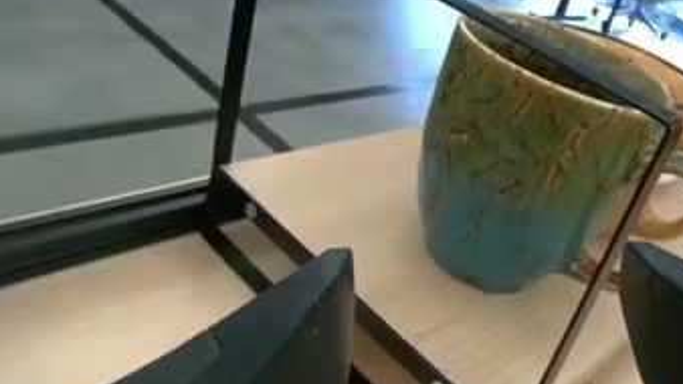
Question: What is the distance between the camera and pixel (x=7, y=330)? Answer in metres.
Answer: 0.290

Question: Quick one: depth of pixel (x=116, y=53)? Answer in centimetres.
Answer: 245.6

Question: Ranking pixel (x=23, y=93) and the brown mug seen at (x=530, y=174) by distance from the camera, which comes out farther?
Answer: pixel (x=23, y=93)

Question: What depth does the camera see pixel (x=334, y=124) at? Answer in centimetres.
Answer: 240.1

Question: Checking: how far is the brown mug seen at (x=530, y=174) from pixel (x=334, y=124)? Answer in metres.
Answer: 2.161

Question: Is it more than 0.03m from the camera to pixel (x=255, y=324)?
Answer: yes

